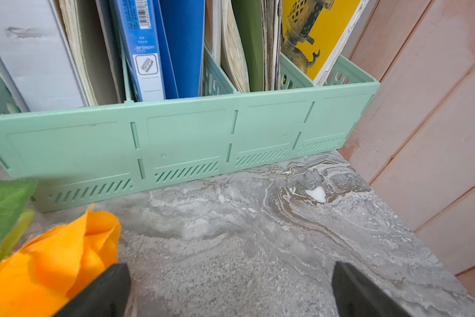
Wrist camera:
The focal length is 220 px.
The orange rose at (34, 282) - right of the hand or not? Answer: no
